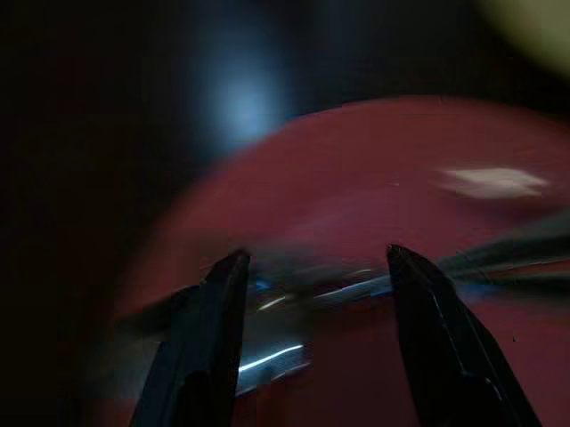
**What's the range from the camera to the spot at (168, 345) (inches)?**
~2.8 inches

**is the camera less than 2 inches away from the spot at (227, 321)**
no

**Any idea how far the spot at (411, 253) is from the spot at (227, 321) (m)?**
~0.053 meters

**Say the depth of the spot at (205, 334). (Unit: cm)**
~7.3 centimeters

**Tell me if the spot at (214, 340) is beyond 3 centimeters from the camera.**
yes

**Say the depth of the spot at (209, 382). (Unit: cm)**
~6.9 centimeters

